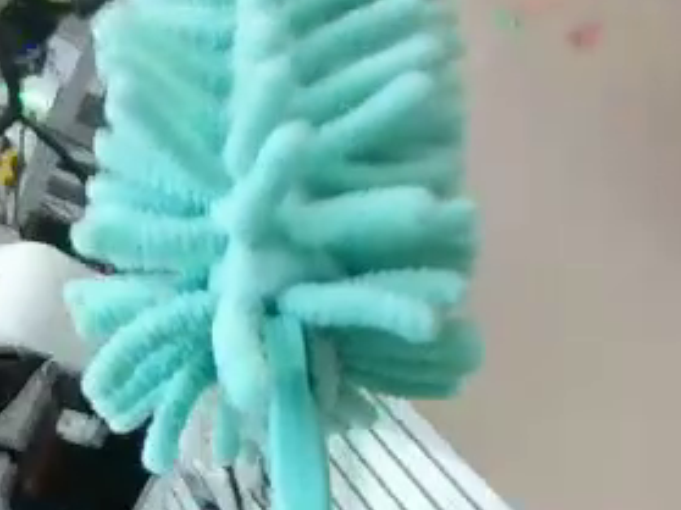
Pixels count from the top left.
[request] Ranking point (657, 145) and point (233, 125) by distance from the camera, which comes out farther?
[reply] point (657, 145)
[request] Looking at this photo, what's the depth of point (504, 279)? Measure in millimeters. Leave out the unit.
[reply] 642
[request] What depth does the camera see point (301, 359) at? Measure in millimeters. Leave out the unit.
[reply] 147
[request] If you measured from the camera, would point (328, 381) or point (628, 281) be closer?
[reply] point (328, 381)
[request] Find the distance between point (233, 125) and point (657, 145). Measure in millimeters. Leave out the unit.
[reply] 472
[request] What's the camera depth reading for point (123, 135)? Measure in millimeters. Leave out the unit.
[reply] 165
